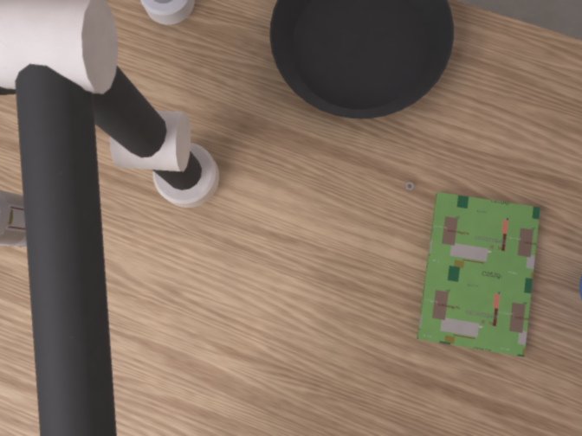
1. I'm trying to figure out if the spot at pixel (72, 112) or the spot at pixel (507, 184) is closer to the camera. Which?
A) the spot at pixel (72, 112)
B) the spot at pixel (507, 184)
A)
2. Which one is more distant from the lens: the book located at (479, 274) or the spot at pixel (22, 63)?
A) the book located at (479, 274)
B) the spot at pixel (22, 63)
A)
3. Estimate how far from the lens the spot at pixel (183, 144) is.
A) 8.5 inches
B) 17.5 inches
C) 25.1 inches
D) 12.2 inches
C)
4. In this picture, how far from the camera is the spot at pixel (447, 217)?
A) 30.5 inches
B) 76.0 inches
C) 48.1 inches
A)
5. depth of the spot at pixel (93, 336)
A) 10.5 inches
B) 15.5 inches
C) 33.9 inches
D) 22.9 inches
B)
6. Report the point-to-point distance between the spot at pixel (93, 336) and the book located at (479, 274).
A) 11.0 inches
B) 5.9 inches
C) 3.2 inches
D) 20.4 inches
D)
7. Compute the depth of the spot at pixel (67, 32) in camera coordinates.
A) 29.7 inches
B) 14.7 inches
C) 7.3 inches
B)
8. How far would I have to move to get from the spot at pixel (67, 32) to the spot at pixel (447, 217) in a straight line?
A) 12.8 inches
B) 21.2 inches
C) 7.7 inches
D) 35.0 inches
B)
